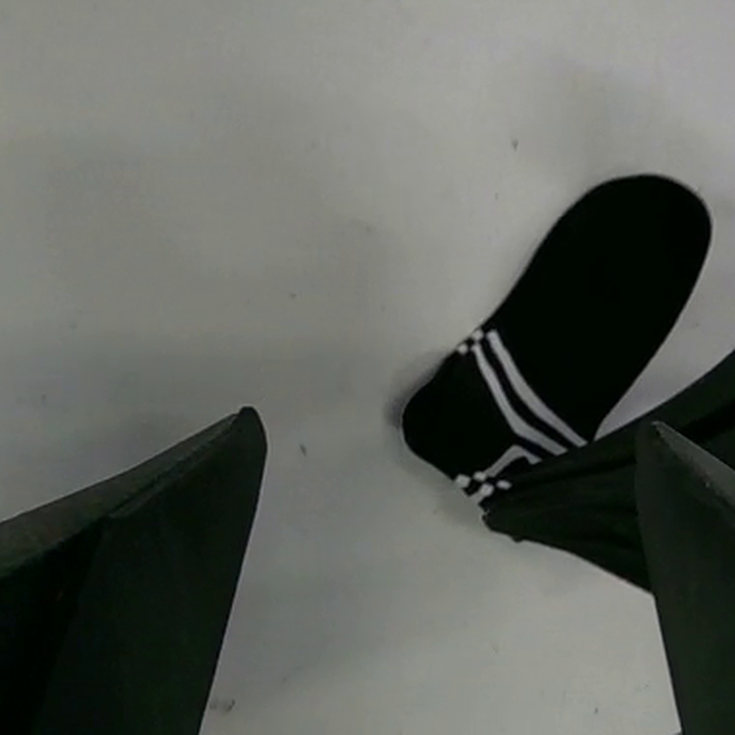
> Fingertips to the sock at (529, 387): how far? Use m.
0.160
